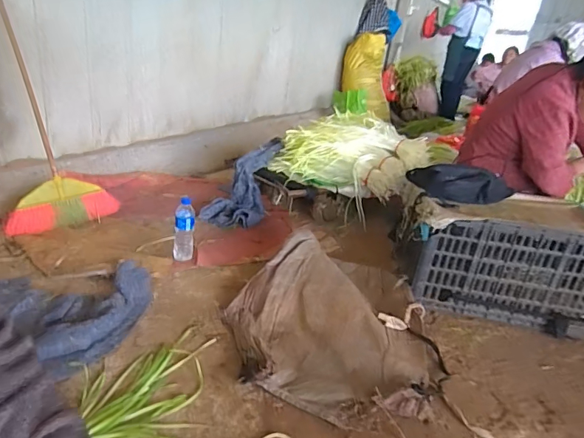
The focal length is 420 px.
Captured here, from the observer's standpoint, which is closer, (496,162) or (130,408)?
(130,408)

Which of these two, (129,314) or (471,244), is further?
(471,244)

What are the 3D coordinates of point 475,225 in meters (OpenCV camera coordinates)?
(0.489, 0.020, 1.222)

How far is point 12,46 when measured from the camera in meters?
1.525

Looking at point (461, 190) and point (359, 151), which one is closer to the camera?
point (461, 190)

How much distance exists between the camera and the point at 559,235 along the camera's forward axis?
122.4 cm

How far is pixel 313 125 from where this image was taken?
1.957m

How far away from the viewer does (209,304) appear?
115.3 centimetres

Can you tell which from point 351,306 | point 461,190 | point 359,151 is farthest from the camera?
point 359,151

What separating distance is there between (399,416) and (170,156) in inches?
71.74

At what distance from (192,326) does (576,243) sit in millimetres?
1038

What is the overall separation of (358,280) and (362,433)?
61.7cm

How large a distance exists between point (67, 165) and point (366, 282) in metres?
1.399

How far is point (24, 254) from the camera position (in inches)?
48.35

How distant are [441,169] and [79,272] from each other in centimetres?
117.5

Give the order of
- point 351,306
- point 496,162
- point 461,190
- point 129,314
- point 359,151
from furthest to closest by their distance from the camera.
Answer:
point 359,151 → point 496,162 → point 461,190 → point 351,306 → point 129,314

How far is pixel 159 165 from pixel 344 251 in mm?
1161

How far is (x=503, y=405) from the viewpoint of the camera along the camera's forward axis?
0.984m

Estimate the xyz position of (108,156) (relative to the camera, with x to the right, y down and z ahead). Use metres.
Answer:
(-0.940, -0.318, 2.020)

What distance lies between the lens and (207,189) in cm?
222.7

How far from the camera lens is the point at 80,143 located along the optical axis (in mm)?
1885

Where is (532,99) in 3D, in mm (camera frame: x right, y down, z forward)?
(839, -423, 1640)

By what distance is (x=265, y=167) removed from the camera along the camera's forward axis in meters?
1.889
